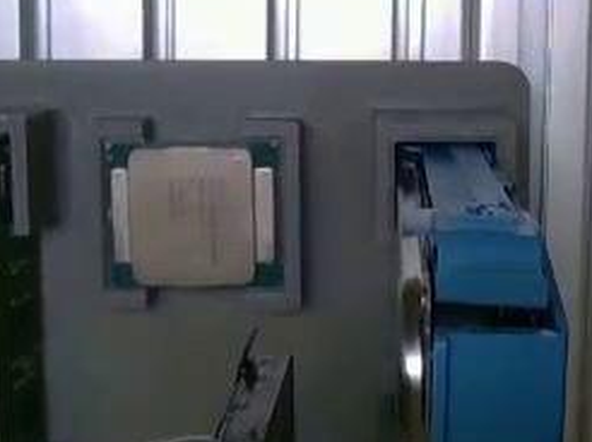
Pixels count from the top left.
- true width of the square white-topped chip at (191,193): 4 centimeters
